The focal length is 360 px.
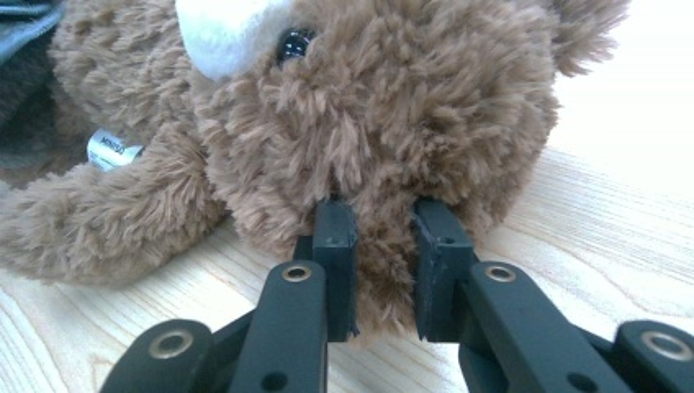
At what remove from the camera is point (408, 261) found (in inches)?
3.47

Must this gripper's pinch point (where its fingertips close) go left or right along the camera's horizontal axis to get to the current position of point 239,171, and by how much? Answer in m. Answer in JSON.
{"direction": "left", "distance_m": 0.038}

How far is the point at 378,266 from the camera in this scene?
0.293 ft

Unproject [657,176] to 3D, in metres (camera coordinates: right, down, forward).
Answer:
(0.128, -0.008, 0.145)

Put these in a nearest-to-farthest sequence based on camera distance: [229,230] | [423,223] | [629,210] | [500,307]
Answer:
[500,307]
[423,223]
[629,210]
[229,230]

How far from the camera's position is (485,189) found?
0.309 feet

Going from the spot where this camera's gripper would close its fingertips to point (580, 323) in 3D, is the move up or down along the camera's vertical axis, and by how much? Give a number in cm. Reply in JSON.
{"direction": "down", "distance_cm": 3.6}

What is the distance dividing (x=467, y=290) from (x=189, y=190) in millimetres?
135

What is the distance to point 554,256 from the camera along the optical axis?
0.134m

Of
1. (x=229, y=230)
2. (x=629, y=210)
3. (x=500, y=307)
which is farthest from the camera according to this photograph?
(x=229, y=230)

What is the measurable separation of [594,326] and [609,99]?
12.1cm

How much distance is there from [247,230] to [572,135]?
15.7 cm

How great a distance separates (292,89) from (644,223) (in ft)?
0.459

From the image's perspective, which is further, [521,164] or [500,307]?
[521,164]

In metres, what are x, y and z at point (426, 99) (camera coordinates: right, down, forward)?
(0.019, -0.023, 0.083)

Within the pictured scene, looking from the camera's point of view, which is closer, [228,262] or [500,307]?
[500,307]

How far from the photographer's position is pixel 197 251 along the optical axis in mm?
176

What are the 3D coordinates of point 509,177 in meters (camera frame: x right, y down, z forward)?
(0.044, -0.005, 0.095)

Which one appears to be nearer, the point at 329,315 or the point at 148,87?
the point at 329,315

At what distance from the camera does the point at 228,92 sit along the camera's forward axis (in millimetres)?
92

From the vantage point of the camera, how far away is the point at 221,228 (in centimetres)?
18.2

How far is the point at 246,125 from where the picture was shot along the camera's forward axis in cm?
9.2

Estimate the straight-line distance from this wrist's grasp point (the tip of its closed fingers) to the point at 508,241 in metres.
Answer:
0.065

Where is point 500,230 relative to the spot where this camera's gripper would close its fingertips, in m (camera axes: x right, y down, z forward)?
(0.054, 0.007, 0.034)

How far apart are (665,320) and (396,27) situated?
0.408 feet

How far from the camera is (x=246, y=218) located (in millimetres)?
98

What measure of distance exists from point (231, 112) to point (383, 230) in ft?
0.163
